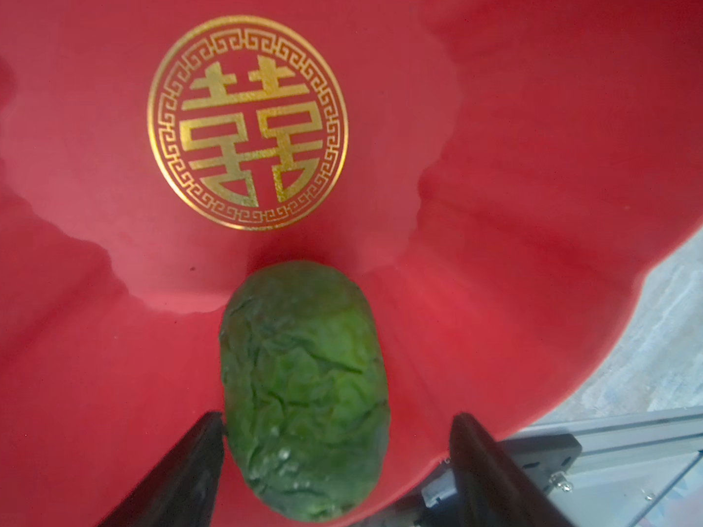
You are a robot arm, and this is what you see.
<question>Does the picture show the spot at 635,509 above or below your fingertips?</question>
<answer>below</answer>
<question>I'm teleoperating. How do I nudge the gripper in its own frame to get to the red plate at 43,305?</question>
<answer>97 millimetres left, 24 millimetres up and 23 millimetres forward</answer>
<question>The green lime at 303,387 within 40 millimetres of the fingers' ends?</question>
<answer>yep</answer>
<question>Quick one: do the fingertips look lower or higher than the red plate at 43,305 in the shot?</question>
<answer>lower</answer>
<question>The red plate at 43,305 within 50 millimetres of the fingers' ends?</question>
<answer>nope</answer>
